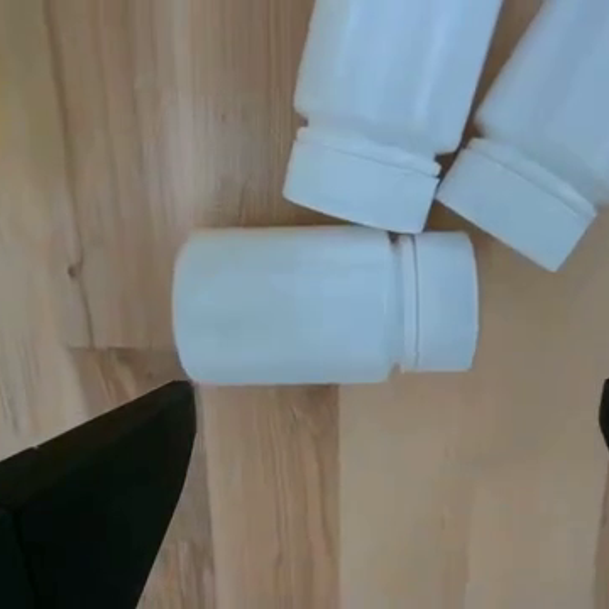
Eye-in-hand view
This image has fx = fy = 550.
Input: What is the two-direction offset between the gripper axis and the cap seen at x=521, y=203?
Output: right by 2.7 centimetres; up by 3.6 centimetres
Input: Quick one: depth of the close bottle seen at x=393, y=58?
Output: 11.1 centimetres
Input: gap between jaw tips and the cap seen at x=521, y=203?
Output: 5.2 centimetres
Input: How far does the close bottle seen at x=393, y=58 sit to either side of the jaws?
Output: left by 0.2 centimetres
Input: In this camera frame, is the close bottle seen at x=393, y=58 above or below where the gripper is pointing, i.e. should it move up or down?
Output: up
